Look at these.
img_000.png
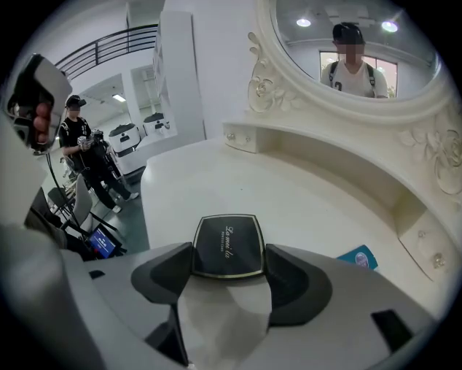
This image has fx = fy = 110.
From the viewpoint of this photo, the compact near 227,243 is 10.2 cm away.
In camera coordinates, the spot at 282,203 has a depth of 15.8 cm.
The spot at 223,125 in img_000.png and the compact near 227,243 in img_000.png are 37.7 cm apart.
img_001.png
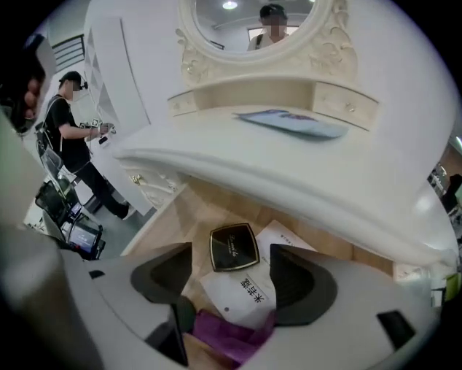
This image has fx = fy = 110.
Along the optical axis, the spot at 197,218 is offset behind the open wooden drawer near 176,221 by 4.2 cm.
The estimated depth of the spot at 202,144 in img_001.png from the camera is 10.0 cm.
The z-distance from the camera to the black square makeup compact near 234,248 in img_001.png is 13.9 cm.
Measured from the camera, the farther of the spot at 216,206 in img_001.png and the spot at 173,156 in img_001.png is the spot at 216,206 in img_001.png.
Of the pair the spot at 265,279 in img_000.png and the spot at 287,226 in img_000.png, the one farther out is the spot at 287,226 in img_000.png.
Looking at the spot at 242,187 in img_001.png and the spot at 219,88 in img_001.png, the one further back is the spot at 219,88 in img_001.png.
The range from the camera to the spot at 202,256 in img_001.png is 15.0 cm.
